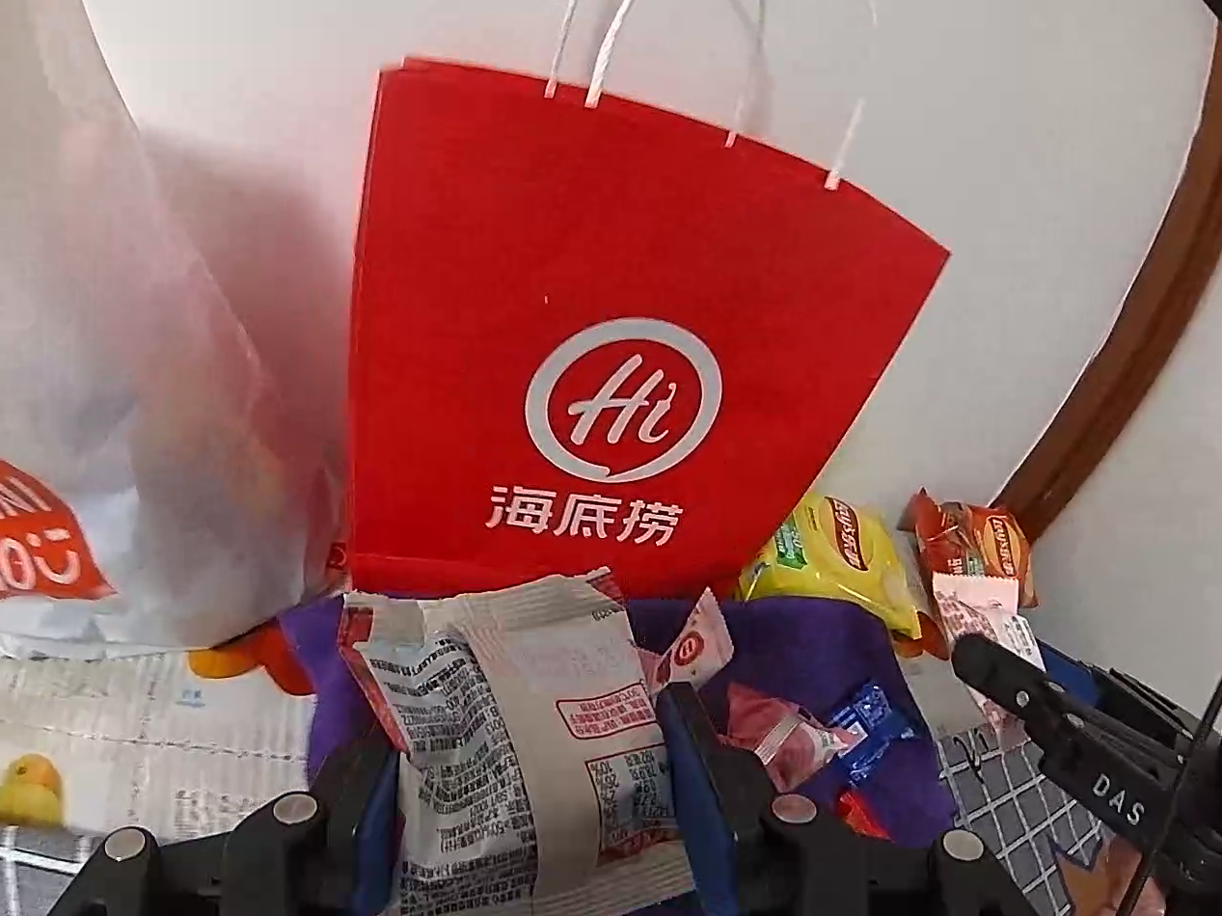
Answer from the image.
Q: Image-space vertical direction of the white plastic bag at [95, 342] relative to the purple towel at [812, 651]: up or down?
[A] down
[B] up
A: B
Q: Which side of the image would the white plastic bag at [95, 342] move toward on its way to the red Haidilao bag at [577, 277], the left or the right?
[A] left
[B] right
A: B
Q: Look at the red Haidilao bag at [577, 277]. Is the purple towel at [812, 651] farther from the camera than that, or closer?
[A] farther
[B] closer
A: A
Q: Compared with the purple towel at [812, 651], is the red Haidilao bag at [577, 277] further right or left in the photo?
[A] right
[B] left
A: B
